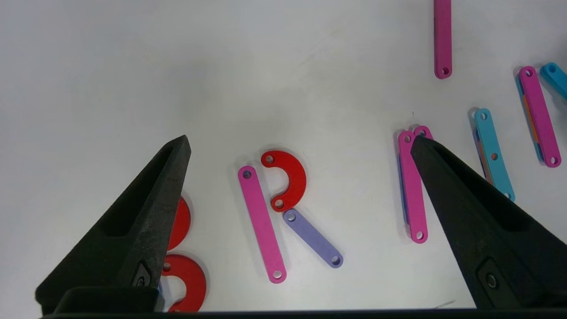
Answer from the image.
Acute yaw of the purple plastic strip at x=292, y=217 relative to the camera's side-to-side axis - 45°
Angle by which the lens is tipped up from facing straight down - 6°
